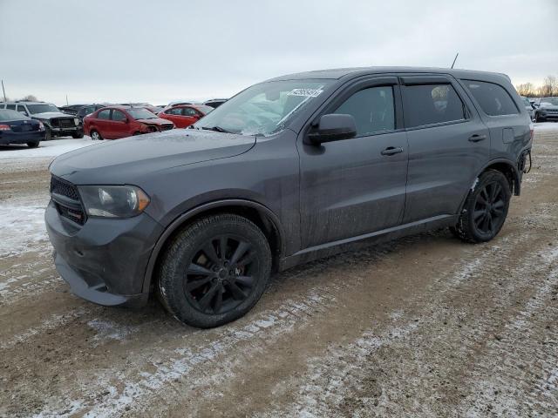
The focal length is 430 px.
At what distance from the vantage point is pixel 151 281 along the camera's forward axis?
280 cm

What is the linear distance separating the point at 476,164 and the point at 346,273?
5.66ft

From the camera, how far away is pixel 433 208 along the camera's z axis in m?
4.03

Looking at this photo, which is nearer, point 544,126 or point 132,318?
point 132,318

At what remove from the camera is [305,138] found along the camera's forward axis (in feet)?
10.4

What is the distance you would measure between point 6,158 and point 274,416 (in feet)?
42.3

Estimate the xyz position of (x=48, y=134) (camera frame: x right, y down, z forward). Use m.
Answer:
(-9.69, -3.13, 18.17)

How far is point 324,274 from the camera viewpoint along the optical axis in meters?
3.84

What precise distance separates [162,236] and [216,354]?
2.64ft

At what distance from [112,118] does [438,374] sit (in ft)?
53.5

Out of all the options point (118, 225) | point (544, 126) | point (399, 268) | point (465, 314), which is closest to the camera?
point (118, 225)

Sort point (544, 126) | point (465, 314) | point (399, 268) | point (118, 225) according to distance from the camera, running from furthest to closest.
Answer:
point (544, 126)
point (399, 268)
point (465, 314)
point (118, 225)

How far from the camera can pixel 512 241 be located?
4656mm

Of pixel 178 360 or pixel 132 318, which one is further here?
pixel 132 318

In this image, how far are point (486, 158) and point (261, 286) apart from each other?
2.71 metres

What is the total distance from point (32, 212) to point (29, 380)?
4.11m

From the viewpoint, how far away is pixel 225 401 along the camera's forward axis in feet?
7.43

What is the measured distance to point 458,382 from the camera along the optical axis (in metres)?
2.38

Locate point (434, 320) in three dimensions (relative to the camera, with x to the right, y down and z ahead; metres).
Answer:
(1.09, 0.78, 3.04)

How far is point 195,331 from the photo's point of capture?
2.94 metres

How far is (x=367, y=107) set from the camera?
11.8ft

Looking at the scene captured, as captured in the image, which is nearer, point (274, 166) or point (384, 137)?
point (274, 166)

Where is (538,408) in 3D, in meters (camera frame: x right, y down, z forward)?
(1.30, 1.00, 2.17)
